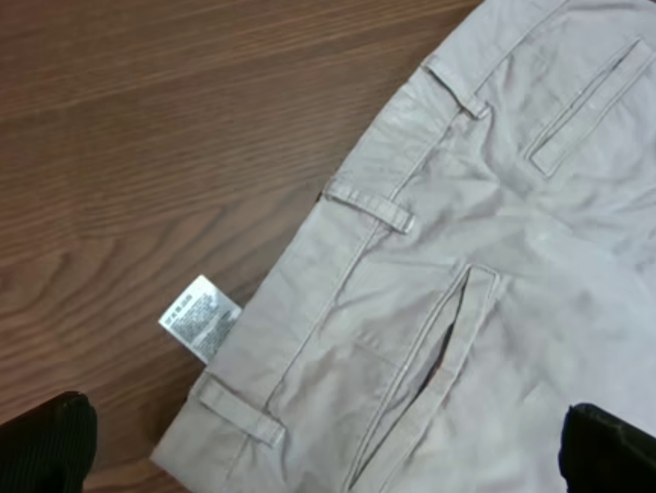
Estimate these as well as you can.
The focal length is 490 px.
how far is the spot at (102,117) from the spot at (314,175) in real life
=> 136 millimetres.
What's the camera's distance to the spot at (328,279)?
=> 293 millimetres.
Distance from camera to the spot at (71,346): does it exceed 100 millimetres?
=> Yes.
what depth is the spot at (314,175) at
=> 312 millimetres.
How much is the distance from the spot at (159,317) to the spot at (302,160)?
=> 128 millimetres.
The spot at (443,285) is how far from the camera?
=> 296 millimetres.
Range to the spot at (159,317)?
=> 282 millimetres.
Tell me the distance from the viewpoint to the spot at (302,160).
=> 313 millimetres.
